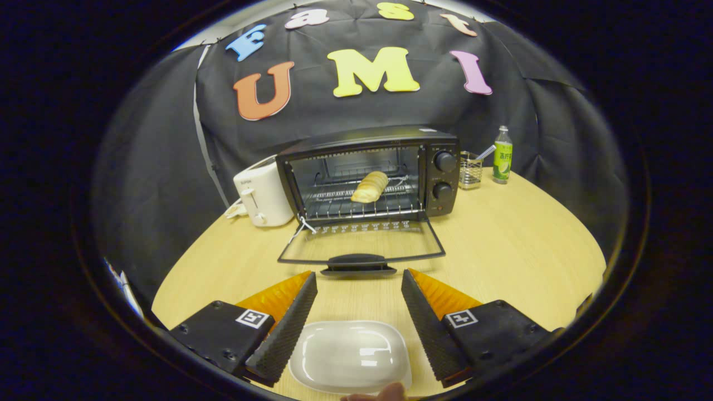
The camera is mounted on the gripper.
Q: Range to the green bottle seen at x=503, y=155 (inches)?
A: It's roughly 15.6 in from the lens.
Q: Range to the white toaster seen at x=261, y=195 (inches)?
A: It's roughly 13.7 in from the lens.
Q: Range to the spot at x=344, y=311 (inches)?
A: It's roughly 7.6 in from the lens.
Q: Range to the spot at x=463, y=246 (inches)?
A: It's roughly 10.7 in from the lens.
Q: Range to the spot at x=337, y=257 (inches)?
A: It's roughly 9.2 in from the lens.
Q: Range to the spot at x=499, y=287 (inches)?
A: It's roughly 6.7 in from the lens.
